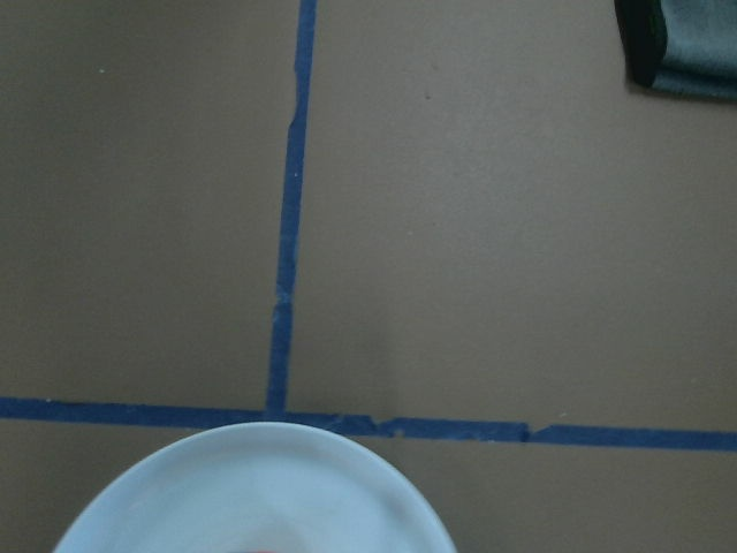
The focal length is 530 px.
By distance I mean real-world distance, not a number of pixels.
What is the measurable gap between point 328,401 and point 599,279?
6.25 inches

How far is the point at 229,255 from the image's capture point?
27.5cm

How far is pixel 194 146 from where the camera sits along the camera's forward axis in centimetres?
28.9

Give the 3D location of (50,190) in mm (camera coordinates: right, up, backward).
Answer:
(-165, 44, -275)

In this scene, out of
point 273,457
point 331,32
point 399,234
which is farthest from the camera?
point 331,32

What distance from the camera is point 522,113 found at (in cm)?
31.2

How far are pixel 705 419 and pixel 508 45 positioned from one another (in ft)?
0.78

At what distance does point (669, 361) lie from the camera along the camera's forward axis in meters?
0.28

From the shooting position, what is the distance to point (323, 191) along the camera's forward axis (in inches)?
11.36

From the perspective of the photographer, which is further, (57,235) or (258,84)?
(258,84)

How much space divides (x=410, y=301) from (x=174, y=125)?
16.0cm

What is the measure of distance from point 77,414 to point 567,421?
9.32 inches

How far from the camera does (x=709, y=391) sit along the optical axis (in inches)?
10.94

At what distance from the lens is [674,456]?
0.879ft

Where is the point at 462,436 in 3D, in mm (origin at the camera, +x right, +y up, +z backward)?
(45, -79, -262)

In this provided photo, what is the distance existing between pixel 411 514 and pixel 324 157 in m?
0.19

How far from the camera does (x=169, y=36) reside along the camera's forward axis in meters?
0.30

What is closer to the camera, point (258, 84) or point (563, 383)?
point (563, 383)

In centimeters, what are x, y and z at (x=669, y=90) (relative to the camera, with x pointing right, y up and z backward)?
(18.1, 11.1, -32.1)

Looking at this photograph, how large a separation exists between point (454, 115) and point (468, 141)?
0.058ft

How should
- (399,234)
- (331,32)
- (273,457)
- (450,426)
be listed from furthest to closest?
(331,32), (399,234), (450,426), (273,457)

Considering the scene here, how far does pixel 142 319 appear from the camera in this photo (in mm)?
263
